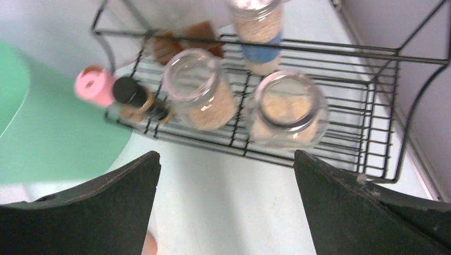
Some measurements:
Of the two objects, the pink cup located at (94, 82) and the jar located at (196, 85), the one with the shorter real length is the pink cup.
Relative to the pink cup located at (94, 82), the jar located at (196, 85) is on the right in the image.
